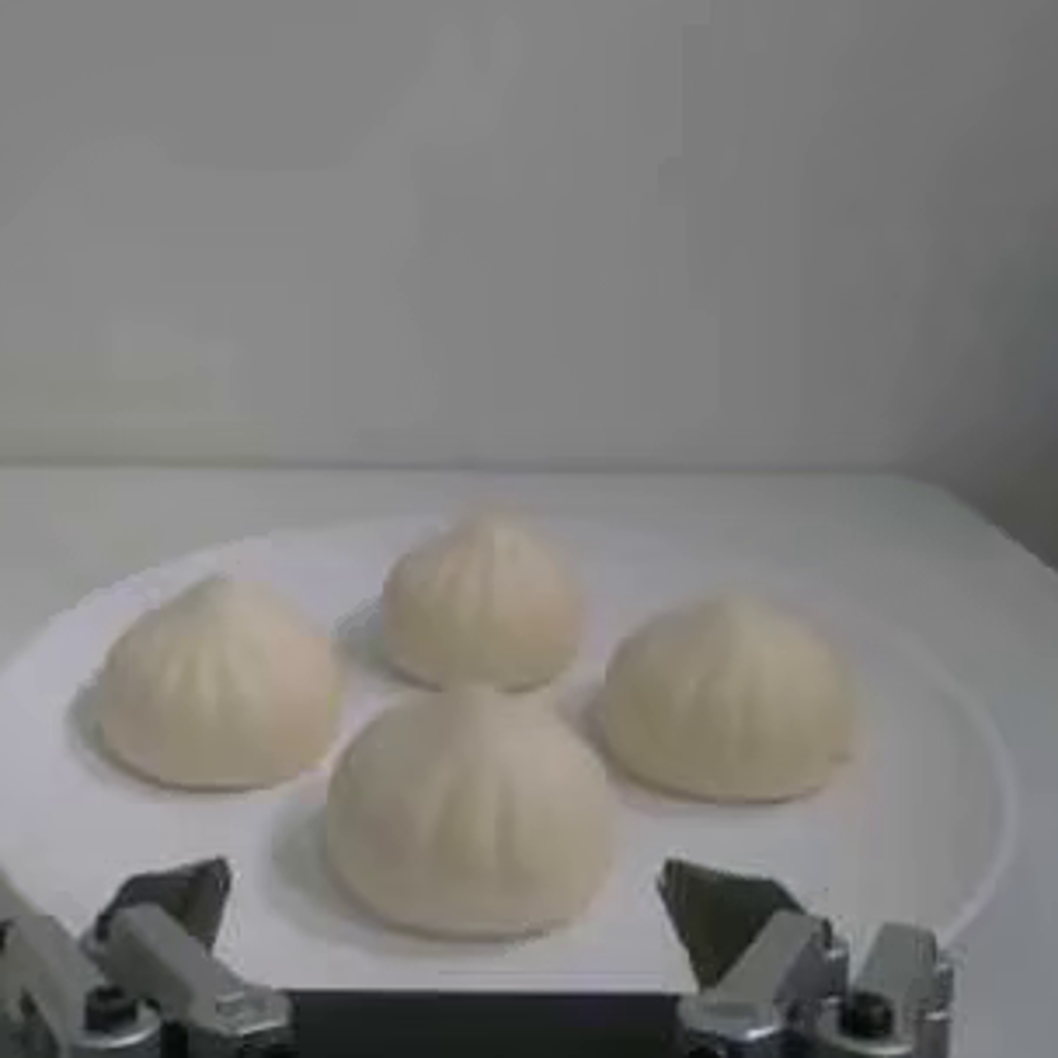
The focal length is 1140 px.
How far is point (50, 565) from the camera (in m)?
0.567
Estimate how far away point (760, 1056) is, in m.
0.145
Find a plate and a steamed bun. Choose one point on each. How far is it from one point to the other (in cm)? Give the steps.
Plate: pixel (889, 850), depth ≈ 33.1 cm
Steamed bun: pixel (725, 704), depth ≈ 34.1 cm
Offset across the image ≈ 6.2 cm
Depth offset = 34.1 - 33.1 = 1.0 cm
Straight-line distance = √(offset across the image² + depth offset²) = √(6.2² + 1.0²) = 6.3 cm
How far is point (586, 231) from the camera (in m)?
0.610
